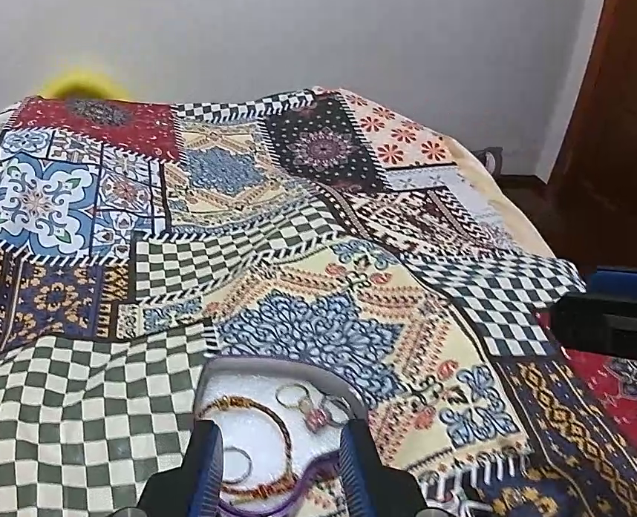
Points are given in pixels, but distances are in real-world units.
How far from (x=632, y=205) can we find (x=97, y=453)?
2.04 metres

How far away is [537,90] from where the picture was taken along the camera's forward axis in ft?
6.06

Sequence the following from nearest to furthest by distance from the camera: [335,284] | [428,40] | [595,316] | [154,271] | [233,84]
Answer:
[595,316] < [335,284] < [154,271] < [233,84] < [428,40]

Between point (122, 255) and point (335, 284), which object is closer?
point (335, 284)

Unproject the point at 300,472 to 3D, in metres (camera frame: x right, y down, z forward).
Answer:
(-0.008, 0.108, 0.215)

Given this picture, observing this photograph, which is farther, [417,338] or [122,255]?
[122,255]

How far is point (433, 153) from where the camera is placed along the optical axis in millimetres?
697

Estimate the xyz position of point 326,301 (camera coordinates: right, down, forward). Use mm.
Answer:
(6, 33, 347)

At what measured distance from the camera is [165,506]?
0.251 feet

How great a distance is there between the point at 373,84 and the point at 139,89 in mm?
789

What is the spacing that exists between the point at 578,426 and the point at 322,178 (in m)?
0.48

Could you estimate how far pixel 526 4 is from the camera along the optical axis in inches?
60.61

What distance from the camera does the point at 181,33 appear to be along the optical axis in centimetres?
117.1

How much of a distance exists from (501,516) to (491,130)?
196.4 cm

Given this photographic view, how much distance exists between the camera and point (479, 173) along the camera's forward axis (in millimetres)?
718

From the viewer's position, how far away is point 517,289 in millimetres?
380

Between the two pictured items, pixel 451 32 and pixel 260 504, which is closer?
pixel 260 504

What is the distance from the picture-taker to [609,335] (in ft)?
0.36

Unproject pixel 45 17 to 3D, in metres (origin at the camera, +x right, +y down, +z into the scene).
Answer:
(-0.716, -0.694, 0.960)

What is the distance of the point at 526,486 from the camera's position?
21.2 centimetres

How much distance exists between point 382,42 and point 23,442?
1.55 m

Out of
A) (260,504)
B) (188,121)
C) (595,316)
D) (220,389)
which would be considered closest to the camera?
(595,316)

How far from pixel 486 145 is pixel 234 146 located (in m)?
1.58
